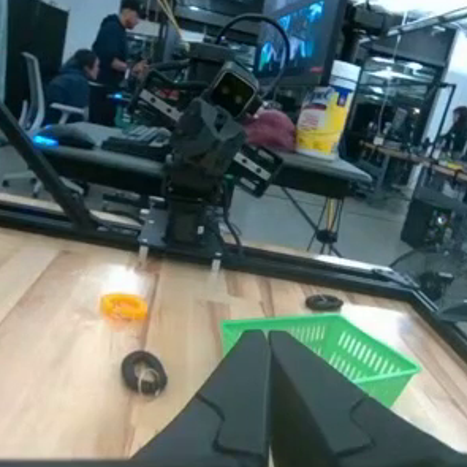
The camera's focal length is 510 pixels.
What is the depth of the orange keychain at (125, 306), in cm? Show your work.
Real size ≈ 4.9 cm
Edges: (102, 306), (146, 306)
Size in the image = 146 - 102 = 44 px
Distance = focal length · real size / size in the image = 510 · 4.9 / 44 = 56.8 cm
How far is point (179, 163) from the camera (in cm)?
71.6
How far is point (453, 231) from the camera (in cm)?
491.1
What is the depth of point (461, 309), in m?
0.71
